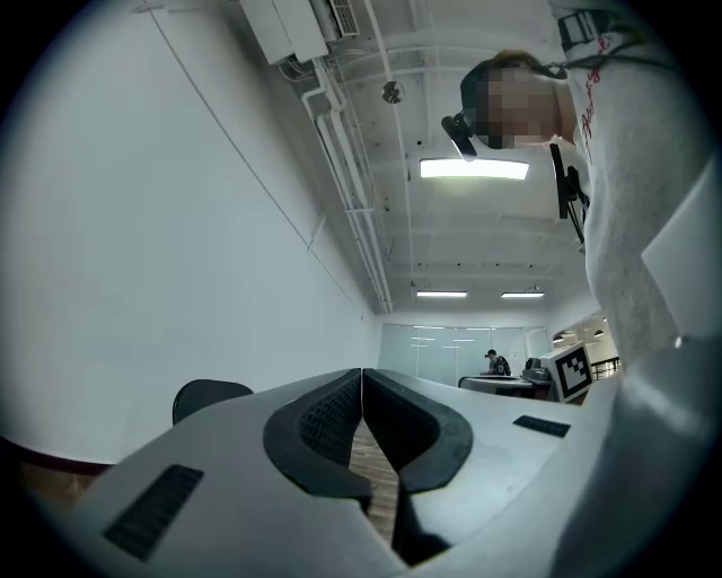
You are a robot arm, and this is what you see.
Q: Work out whether point (293, 136) or point (399, 296) is the more distant one.
A: Point (399, 296).
Q: Estimate how far from the lens point (481, 333) is. I need it in centimetres.
A: Roughly 384 centimetres.
Q: How far is point (416, 189) from me, looking through this camera? I need it in centimetres.
A: Roughly 241 centimetres.
Q: Is point (225, 350) more remote from the camera than point (419, 245)?
A: No.
